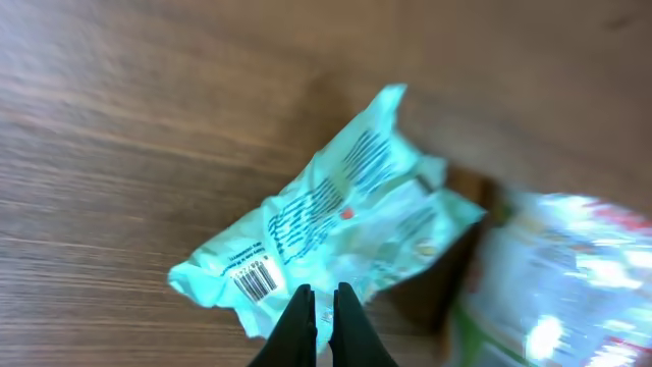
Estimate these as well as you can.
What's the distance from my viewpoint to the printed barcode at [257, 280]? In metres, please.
Approximately 0.14m.
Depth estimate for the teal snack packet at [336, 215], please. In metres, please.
Approximately 0.13m.
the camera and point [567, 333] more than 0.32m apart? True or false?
False.
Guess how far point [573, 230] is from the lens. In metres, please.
Approximately 0.13m.
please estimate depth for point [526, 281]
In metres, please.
Approximately 0.14m.
